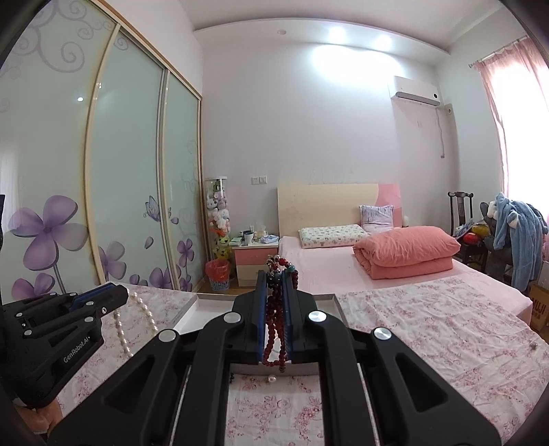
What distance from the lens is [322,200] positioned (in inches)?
90.98

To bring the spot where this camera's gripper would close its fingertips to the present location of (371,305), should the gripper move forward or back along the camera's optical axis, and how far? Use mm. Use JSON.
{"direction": "forward", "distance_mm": 298}

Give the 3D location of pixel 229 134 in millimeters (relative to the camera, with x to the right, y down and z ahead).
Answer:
(-536, -1052, 2330)

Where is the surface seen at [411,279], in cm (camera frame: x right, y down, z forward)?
(86.9, 35.7, 110.4)

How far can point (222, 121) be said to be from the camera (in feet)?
7.575

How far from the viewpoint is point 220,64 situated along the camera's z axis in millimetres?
2182

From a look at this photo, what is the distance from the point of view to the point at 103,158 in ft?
2.954

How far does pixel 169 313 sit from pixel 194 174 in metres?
2.055

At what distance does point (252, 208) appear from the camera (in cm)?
244.2

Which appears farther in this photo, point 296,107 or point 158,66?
point 296,107

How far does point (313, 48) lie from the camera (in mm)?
2090

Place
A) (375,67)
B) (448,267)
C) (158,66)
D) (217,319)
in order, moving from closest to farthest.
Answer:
(217,319)
(448,267)
(158,66)
(375,67)

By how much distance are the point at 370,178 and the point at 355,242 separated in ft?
3.021

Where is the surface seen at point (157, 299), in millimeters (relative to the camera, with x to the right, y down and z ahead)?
(-323, 212, 494)

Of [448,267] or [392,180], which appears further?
[392,180]

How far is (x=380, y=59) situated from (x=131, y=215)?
345.4cm

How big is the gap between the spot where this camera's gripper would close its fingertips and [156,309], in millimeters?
465

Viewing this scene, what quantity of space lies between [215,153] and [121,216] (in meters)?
1.526

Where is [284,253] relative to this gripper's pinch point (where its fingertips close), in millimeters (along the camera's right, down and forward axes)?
(85, 231, 1714)

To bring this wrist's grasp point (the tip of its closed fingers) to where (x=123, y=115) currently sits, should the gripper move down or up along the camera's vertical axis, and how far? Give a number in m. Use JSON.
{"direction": "up", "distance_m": 0.754}

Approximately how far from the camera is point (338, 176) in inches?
92.09

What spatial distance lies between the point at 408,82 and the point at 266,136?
211.2 cm

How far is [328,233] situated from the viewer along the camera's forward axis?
6.705 ft

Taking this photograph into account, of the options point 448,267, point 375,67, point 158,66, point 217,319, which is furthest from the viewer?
point 375,67

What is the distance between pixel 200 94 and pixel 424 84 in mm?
3062

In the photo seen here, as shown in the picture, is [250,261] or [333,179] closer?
[250,261]

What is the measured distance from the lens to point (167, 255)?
162.1cm
